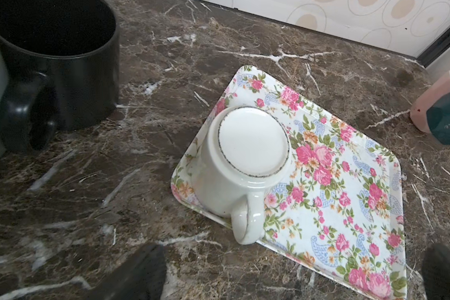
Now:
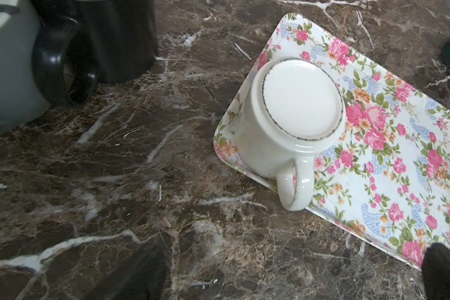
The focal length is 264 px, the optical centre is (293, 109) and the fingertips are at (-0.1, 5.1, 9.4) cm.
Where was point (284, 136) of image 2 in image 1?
[237, 174]
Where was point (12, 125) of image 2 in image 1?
out of view
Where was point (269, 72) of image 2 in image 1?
[224, 118]
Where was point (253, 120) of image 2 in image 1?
[209, 161]
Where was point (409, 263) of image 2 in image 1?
[355, 289]
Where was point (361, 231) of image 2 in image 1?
[311, 262]
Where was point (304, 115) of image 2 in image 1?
[255, 155]
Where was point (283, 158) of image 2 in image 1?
[237, 195]
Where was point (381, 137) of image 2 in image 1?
[328, 174]
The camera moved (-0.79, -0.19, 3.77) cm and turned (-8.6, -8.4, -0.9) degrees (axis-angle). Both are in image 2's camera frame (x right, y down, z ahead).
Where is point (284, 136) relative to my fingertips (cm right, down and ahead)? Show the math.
Same point in image 1: (237, 174)
Lens distortion: small
Corrected for the turn = (237, 174) rotated by (8.6, 8.4, 0.9) degrees = (277, 132)
Shift in x = 277 − 284 = -7 px, too small to triangulate
Depth by eye ≈ 19.0 cm
Right of the camera ≈ -0.6 cm
Down from the camera ≈ 1.8 cm
From the fingertips = (right, down, depth) − fingertips = (-0.6, 1.8, 19.0) − (-0.1, 5.1, 9.4) = (-0.5, -3.3, 9.6) cm
Between the fingers? no
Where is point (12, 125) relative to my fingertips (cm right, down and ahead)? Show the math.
Same point in image 1: out of view, so can't triangulate
Depth by eye ≈ 19.1 cm
Right of the camera ≈ -20.4 cm
Down from the camera ≈ 1.0 cm
From the fingertips = (right, down, depth) − fingertips = (-20.4, 1.0, 19.1) − (-0.1, 5.1, 9.4) = (-20.3, -4.1, 9.7) cm
Between the fingers? no
